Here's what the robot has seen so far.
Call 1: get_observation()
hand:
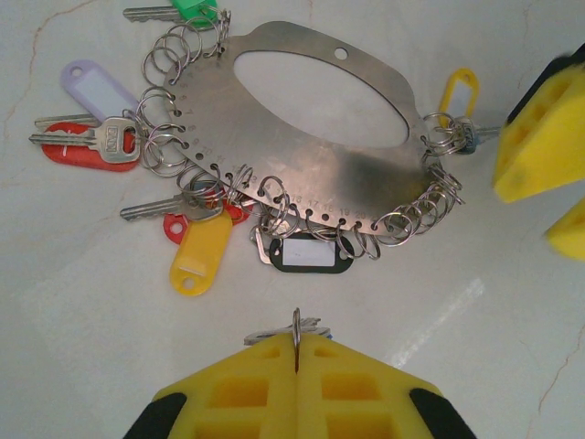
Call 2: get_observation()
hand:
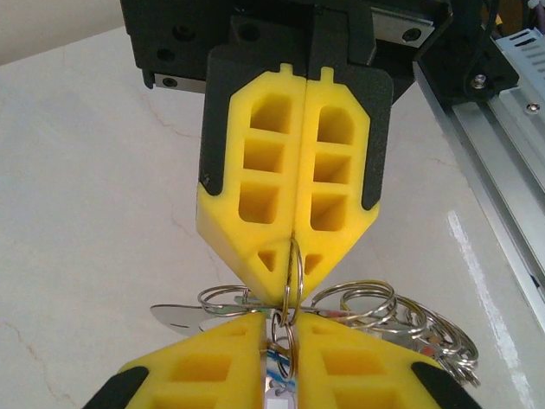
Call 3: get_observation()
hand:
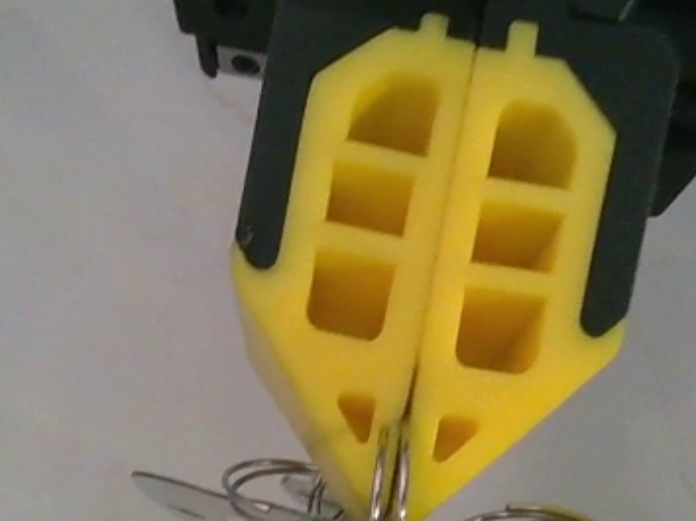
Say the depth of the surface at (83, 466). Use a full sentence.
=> The photo places the surface at (83, 466) at a depth of 0.346 m.
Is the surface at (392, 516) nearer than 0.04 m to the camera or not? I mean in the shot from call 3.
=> no
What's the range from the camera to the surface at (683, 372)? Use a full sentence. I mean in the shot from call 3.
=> The surface at (683, 372) lies at roughly 0.288 m from the camera.
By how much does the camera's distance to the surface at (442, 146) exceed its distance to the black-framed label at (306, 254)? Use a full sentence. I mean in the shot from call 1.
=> The depth of the surface at (442, 146) minus the depth of the black-framed label at (306, 254) comes out to 0.029 m.
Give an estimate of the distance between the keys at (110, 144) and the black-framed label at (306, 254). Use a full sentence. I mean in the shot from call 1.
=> As the crow flies, the keys at (110, 144) to the black-framed label at (306, 254) is 0.118 m.
